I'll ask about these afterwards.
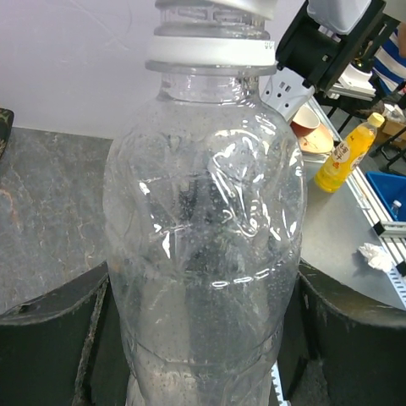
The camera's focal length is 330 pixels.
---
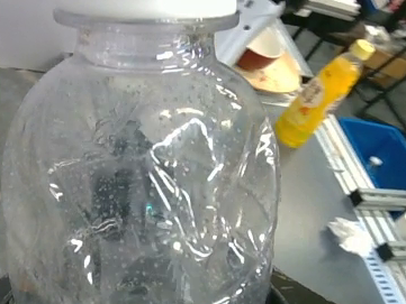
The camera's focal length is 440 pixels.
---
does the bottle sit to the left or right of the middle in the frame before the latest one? Right.
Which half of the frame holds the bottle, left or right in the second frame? Right.
